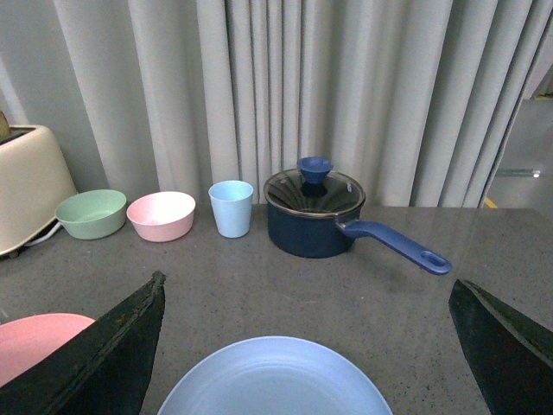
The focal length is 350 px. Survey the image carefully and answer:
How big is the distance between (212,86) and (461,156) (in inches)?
19.17

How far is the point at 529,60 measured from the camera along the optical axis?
0.55m

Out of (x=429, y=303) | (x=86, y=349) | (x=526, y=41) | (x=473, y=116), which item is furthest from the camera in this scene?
(x=473, y=116)

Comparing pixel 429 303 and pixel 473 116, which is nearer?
pixel 429 303

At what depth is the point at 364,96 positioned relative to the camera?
0.61m

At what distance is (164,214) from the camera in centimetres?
66.1

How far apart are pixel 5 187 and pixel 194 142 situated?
308mm

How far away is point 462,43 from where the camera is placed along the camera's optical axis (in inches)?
21.55

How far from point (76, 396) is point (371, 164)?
718 millimetres

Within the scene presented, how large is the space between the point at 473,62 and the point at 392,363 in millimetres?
485

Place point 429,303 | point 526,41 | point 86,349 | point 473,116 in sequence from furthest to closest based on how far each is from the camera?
point 473,116
point 526,41
point 429,303
point 86,349

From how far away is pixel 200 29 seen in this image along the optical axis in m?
0.53

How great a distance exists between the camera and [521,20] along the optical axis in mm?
517

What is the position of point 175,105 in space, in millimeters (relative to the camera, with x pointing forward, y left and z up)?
(600, 177, 185)

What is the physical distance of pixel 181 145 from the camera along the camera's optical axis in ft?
2.10

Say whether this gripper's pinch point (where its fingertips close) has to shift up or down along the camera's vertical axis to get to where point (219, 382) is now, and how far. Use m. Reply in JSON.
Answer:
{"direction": "down", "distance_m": 0.155}

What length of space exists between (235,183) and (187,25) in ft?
0.90

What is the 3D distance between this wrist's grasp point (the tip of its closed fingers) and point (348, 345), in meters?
0.36

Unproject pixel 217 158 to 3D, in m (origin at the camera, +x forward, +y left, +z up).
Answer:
(0.659, 0.114, 0.101)

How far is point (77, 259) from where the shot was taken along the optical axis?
55.6 centimetres

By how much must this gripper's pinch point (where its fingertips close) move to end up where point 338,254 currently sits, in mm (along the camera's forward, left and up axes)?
(472, -94, -49)

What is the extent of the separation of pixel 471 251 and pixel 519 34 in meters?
0.35

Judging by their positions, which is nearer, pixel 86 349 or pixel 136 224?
pixel 86 349

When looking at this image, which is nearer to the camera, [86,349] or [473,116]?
[86,349]

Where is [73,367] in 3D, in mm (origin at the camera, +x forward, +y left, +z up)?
(65, 39, -30)

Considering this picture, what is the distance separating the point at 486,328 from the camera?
84mm

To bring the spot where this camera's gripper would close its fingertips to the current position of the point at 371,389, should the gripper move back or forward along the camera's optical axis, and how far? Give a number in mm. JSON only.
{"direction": "forward", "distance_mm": 242}
